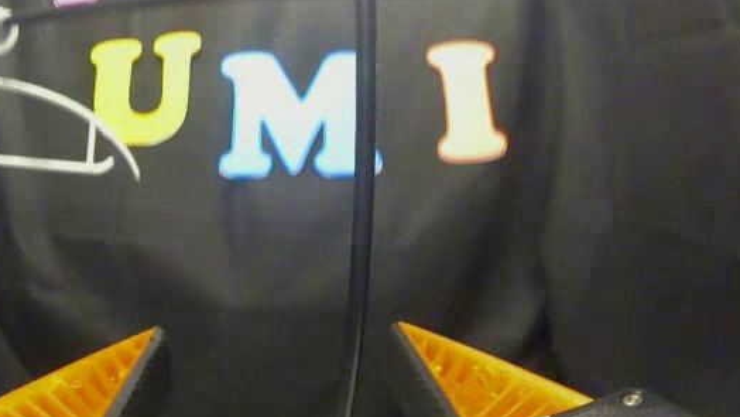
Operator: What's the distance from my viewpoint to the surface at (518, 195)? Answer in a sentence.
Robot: I'd say 1032mm.
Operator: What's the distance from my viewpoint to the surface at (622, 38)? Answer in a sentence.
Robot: I'd say 770mm.
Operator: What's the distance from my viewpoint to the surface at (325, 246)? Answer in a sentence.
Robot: I'd say 988mm.
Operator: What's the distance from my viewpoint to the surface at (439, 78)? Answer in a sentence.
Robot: I'd say 979mm.
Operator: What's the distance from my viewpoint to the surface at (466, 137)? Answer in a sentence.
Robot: I'd say 990mm.
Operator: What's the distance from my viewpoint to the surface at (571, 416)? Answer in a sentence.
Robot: I'd say 86mm.
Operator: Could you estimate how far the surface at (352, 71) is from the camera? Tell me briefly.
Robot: 958mm from the camera.
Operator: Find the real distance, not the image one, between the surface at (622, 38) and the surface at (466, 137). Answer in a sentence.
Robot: My estimate is 428mm.
